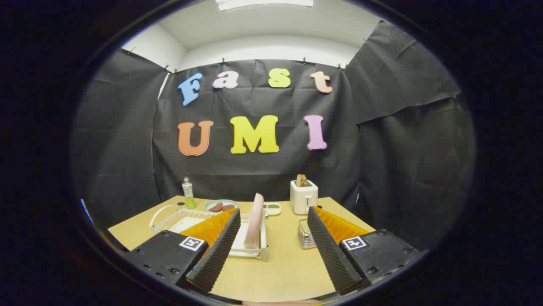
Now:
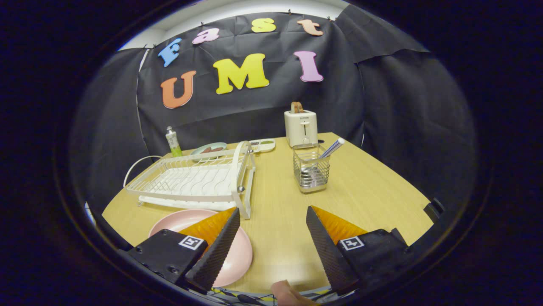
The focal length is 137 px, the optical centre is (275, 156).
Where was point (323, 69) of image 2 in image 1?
[328, 133]
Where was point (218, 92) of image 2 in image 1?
[232, 151]
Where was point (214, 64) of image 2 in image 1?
[231, 120]
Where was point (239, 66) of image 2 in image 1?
[254, 127]
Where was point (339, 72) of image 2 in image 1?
[341, 136]
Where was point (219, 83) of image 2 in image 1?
[234, 142]
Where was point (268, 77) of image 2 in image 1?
[279, 143]
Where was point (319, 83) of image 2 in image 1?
[323, 150]
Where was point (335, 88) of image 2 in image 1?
[337, 153]
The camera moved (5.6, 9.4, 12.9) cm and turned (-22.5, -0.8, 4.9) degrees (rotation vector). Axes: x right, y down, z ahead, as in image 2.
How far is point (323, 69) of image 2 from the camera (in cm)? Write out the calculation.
In image 1: (328, 133)
Lens distortion: too large to triangulate
Depth ≈ 66.2 cm
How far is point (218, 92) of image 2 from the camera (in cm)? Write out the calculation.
In image 1: (232, 151)
Lens distortion: too large to triangulate
Depth ≈ 70.2 cm
